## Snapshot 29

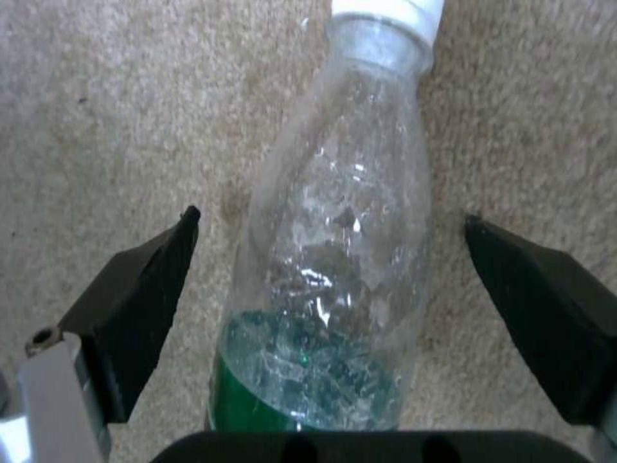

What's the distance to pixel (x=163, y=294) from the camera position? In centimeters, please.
approximately 9.3 cm
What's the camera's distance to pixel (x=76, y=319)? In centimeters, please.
approximately 7.1 cm
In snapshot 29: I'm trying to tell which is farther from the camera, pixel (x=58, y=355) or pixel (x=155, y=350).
pixel (x=155, y=350)
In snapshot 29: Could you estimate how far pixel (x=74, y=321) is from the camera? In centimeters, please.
approximately 7.0 cm
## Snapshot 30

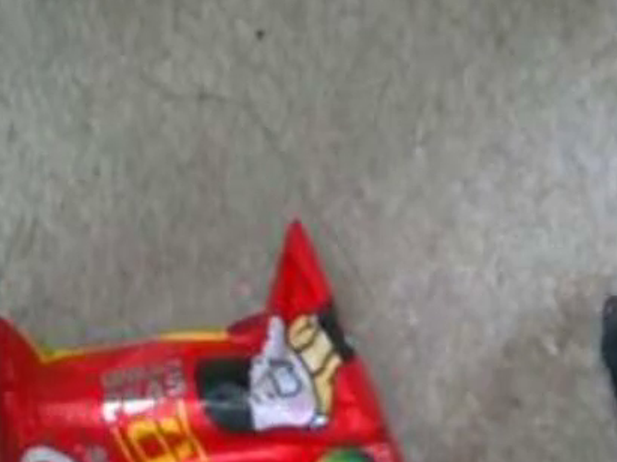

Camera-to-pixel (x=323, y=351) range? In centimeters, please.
approximately 12.4 cm
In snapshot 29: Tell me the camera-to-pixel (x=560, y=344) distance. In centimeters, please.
approximately 7.7 cm
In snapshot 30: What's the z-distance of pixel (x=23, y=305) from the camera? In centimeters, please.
approximately 14.2 cm
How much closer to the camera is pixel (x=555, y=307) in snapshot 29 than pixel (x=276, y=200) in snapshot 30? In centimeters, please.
6.6 cm
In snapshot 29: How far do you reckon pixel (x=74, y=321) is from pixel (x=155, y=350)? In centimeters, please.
approximately 2.4 cm
